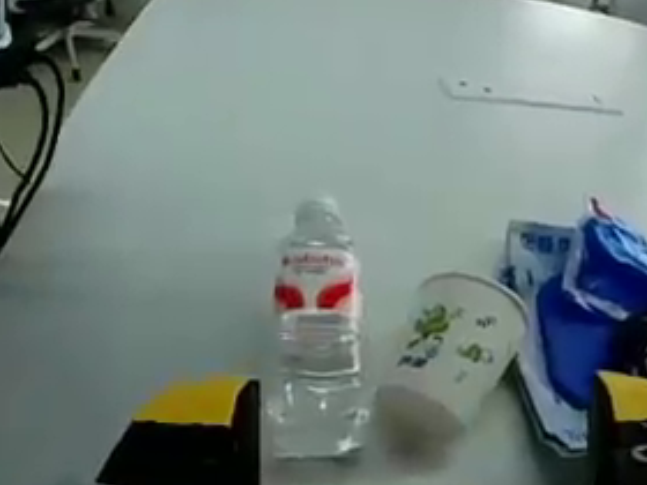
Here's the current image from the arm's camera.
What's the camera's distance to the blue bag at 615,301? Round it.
Roughly 31 cm.
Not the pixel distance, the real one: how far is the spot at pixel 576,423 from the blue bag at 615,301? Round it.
Roughly 11 cm.
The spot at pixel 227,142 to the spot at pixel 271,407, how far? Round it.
Roughly 27 cm.
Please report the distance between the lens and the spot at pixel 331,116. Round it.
Roughly 51 cm.
